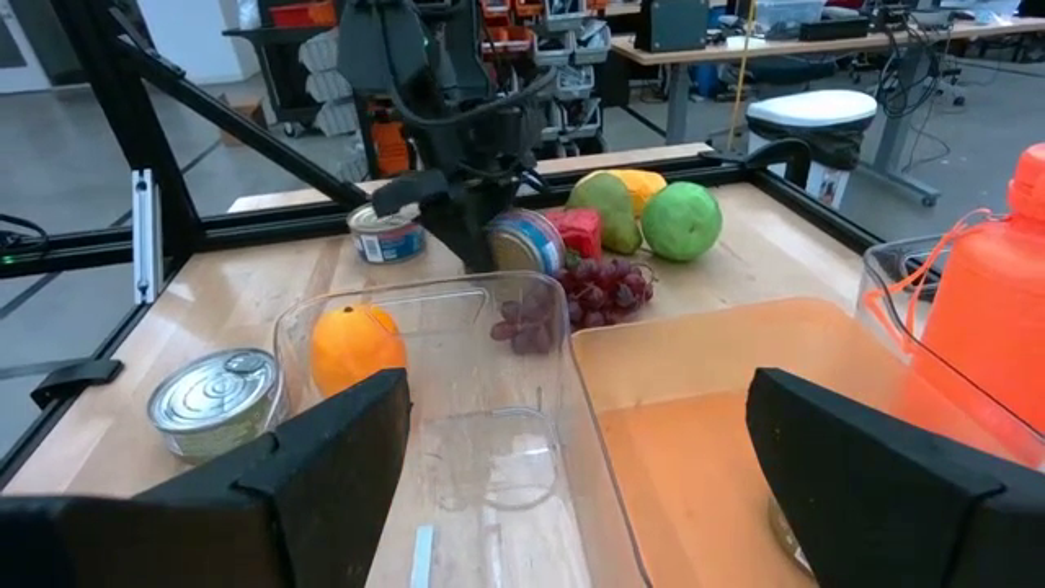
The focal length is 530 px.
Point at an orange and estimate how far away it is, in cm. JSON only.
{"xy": [356, 342], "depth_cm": 36.0}
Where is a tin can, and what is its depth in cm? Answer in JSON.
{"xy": [216, 402], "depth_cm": 35.4}
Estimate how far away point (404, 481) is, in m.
0.330
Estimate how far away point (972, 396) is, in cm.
25.7
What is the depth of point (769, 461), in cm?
9.6
